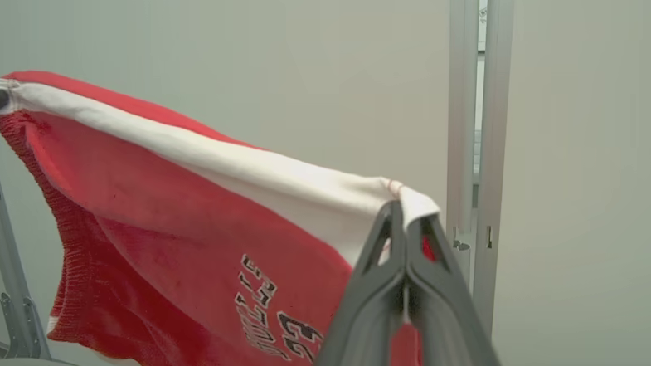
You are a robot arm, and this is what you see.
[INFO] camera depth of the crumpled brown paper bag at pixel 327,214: Not in this picture.
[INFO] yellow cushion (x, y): No yellow cushion in this image.
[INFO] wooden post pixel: No wooden post visible.
